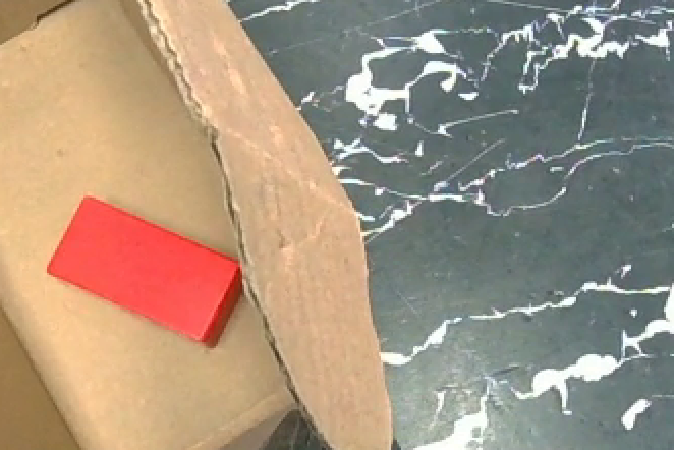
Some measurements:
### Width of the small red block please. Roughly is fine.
3 centimeters

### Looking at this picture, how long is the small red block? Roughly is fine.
6 centimeters

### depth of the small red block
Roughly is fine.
25 centimeters

